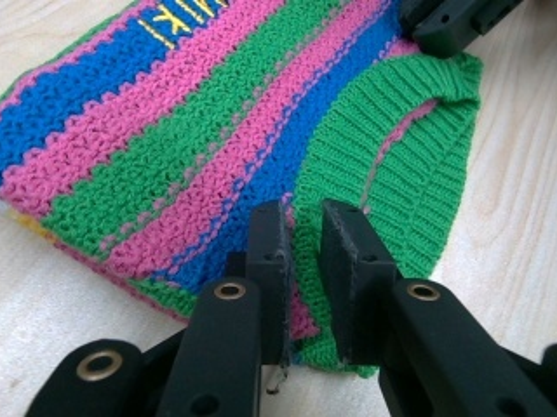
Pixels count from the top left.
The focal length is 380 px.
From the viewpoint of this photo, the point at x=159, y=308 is 9 cm away.
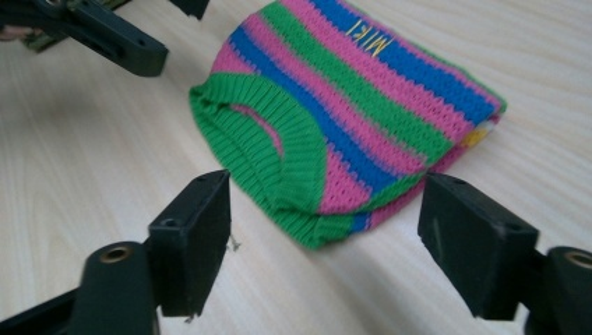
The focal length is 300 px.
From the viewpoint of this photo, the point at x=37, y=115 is 25 cm away.
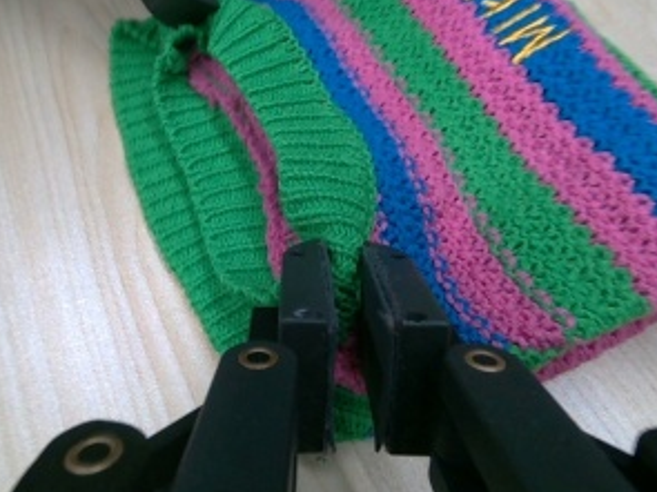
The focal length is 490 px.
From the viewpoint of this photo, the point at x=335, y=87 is 13 cm away.
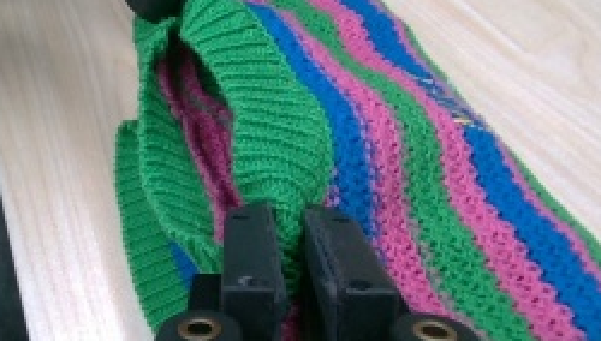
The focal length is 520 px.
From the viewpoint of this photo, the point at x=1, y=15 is 29 cm away.
